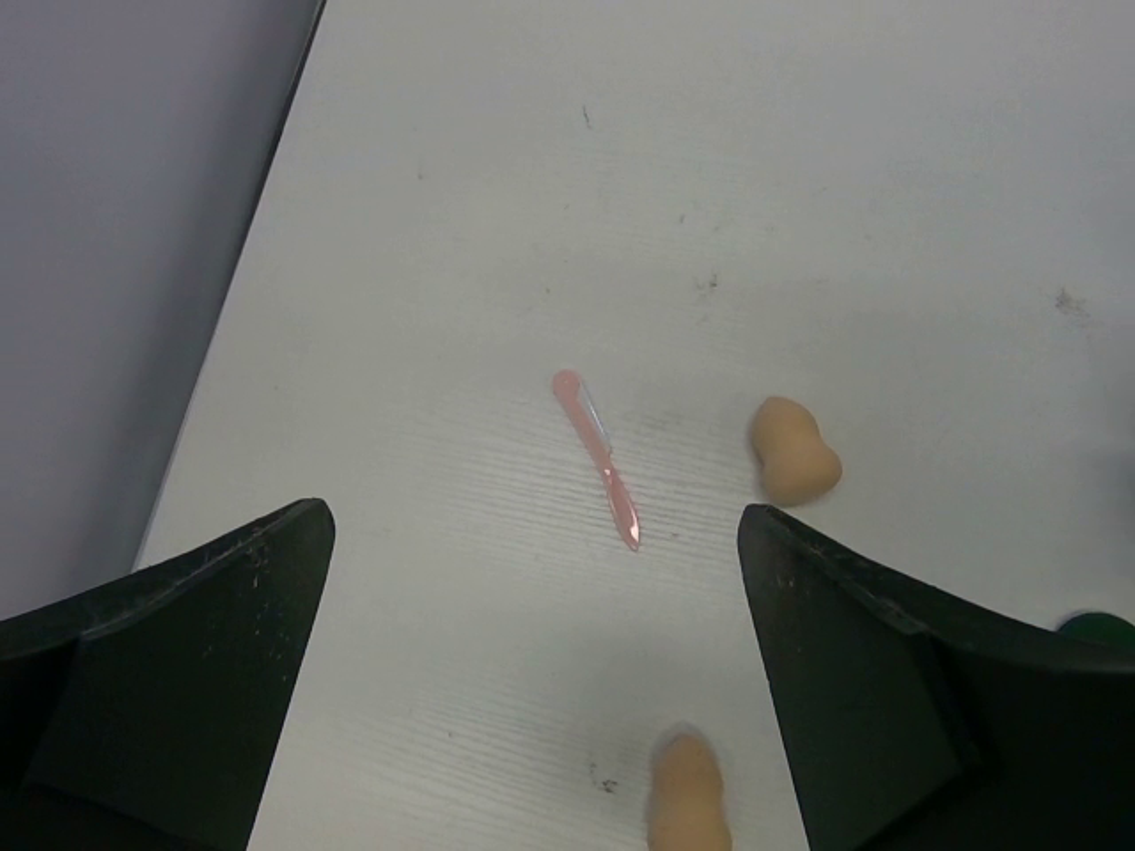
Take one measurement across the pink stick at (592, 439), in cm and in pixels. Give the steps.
True size ≈ 10.2 cm
Edge pixels: (561, 371), (639, 540)
Apparent size = √((639 - 561)² + (540 - 371)²) = 186 px
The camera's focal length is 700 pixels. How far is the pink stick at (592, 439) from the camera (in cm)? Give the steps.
Depth = focal length × true size / apparent size = 700 × 10.2 / 186 = 38.4 cm
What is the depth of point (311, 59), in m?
0.45
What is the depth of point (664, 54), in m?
0.43
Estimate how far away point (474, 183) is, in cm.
42.1
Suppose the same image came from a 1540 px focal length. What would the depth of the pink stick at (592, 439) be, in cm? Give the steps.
Depth = focal length × true size / apparent size = 1540 × 10.2 / 186 = 84.5 cm
